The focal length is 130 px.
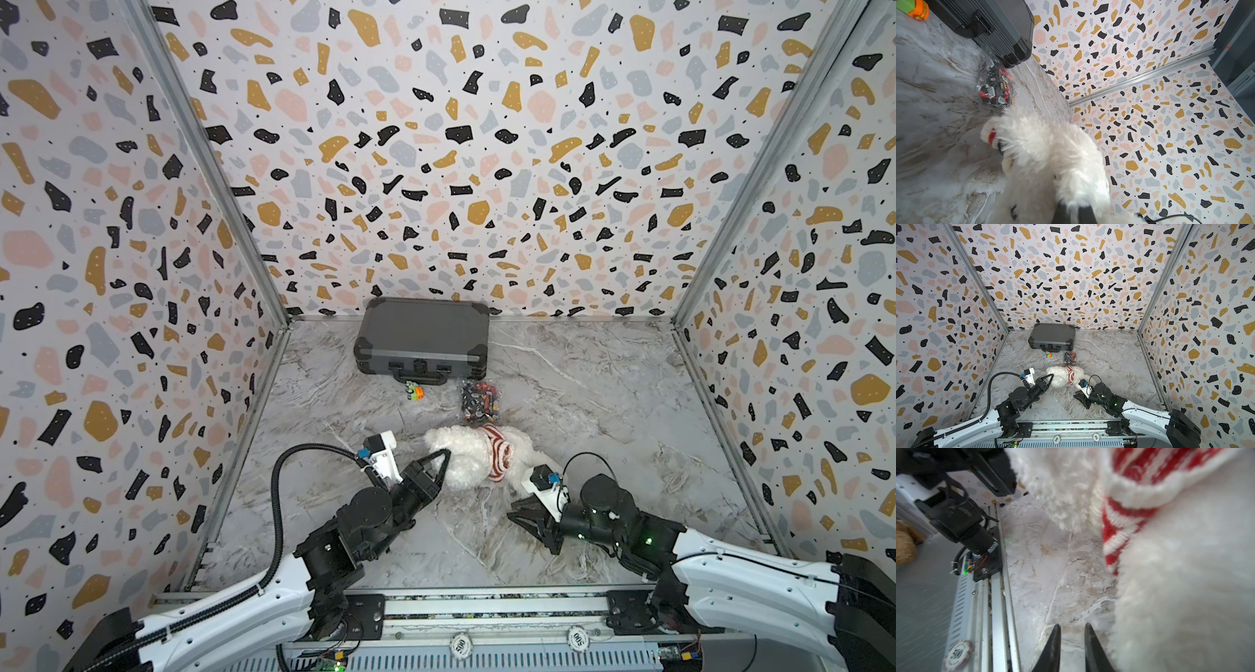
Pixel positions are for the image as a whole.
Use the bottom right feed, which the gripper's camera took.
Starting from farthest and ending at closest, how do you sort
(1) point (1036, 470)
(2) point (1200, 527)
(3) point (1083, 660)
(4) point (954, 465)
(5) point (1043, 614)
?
(5) point (1043, 614) > (3) point (1083, 660) > (4) point (954, 465) > (1) point (1036, 470) > (2) point (1200, 527)

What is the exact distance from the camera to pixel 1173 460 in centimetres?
5.7

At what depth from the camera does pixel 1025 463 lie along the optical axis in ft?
0.285

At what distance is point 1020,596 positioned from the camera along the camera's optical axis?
9.98 inches

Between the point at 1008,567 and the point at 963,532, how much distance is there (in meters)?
0.118

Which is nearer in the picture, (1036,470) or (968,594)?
(1036,470)

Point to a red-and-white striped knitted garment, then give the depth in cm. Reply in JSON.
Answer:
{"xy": [1120, 529], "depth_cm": 7.8}

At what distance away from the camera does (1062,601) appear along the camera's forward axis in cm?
22.5

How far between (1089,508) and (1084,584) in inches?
6.27

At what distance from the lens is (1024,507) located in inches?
18.95

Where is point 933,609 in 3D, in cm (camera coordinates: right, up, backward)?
(-31.5, -10.7, -28.5)

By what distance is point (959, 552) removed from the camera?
380 mm

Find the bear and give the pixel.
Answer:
(1178,583)

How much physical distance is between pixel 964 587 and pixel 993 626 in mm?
146

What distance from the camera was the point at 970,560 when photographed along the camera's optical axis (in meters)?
0.357

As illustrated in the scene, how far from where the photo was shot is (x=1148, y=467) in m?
0.061

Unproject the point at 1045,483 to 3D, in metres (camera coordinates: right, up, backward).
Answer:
(-0.019, 0.051, -0.091)

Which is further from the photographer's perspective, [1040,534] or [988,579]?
[1040,534]

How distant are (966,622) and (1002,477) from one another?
26.3 centimetres
